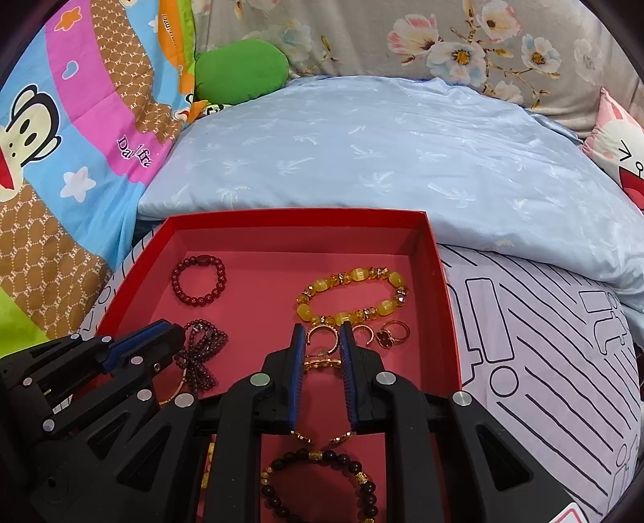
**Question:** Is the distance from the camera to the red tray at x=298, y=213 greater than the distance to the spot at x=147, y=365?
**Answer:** Yes.

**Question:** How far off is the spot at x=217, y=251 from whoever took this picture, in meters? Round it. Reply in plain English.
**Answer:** From the viewpoint of this photo, the spot at x=217, y=251 is 0.23 m away.

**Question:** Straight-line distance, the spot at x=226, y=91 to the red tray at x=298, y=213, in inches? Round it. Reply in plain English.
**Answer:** From the spot at x=226, y=91 to the red tray at x=298, y=213 it is 28 in.

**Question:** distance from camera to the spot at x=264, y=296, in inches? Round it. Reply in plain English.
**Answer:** The spot at x=264, y=296 sits 8 in from the camera.

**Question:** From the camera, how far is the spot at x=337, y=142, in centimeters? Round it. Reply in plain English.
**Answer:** The distance between the lens and the spot at x=337, y=142 is 31 cm.

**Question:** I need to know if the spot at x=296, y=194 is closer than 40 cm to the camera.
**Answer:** Yes.

